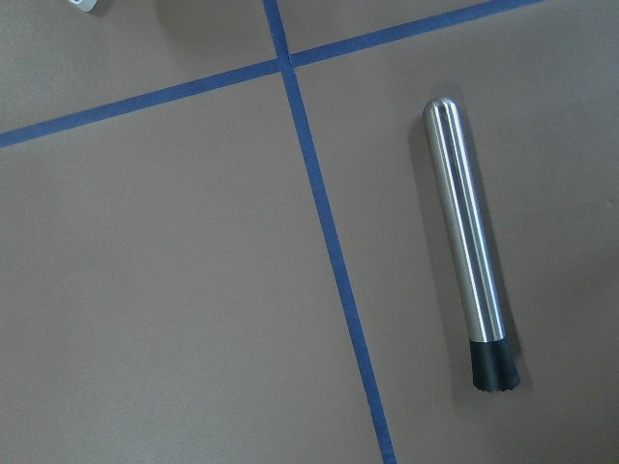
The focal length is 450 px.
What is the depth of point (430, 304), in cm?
33.7
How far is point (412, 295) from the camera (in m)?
0.337
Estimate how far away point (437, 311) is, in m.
0.337
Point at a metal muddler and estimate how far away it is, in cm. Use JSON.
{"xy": [495, 374], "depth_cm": 32.0}
